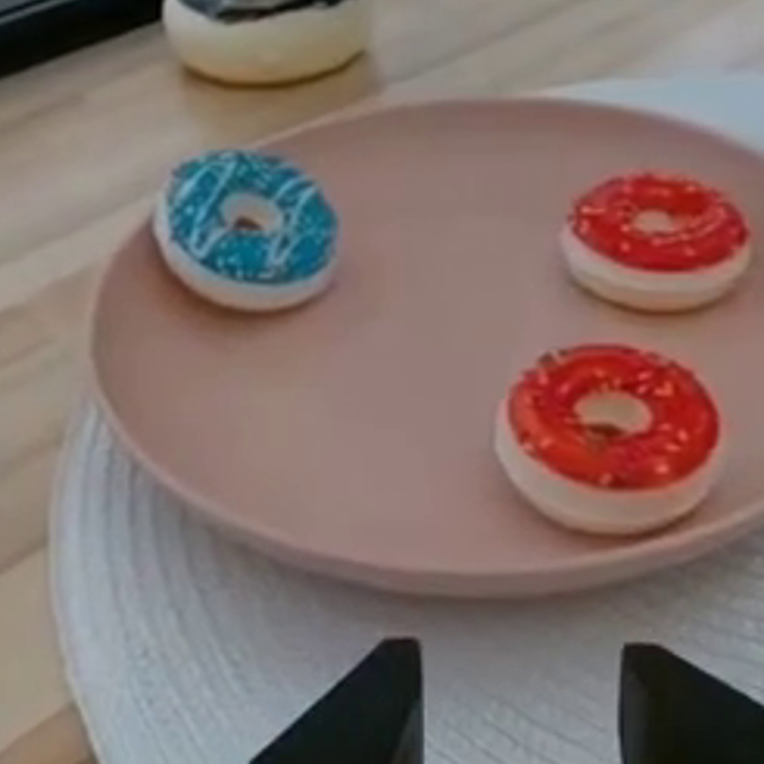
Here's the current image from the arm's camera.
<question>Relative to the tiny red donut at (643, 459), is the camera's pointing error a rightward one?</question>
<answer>No</answer>
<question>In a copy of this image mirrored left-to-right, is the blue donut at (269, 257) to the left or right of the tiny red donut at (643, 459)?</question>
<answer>Right</answer>
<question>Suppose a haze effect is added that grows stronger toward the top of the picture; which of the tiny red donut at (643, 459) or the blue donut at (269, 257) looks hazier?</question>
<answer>The blue donut</answer>
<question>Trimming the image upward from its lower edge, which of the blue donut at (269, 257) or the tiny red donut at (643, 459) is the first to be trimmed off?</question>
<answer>The tiny red donut</answer>
